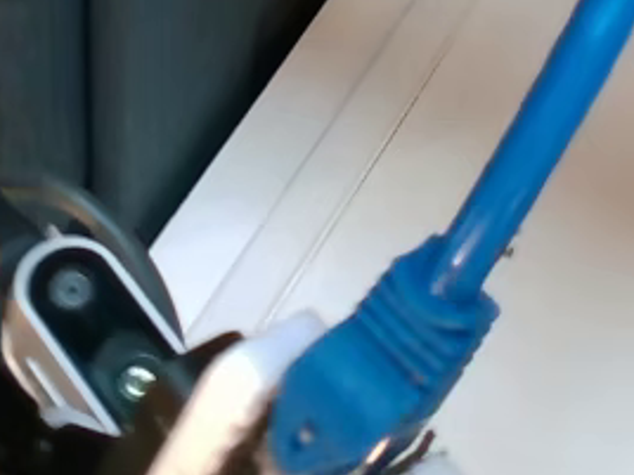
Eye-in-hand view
Camera-to-surface at (275,29) range (feet)? Format: JSON -> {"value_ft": 6.0}
Camera-to-surface at (533,365) range (feet)? Format: JSON -> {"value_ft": 5.5}
Camera-to-surface at (121,150) range (feet)? Format: JSON -> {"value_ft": 4.7}
Camera-to-surface at (242,67) range (feet)? Format: JSON -> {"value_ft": 5.7}
Camera-to-surface at (443,187) range (feet)? Format: JSON -> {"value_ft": 5.9}
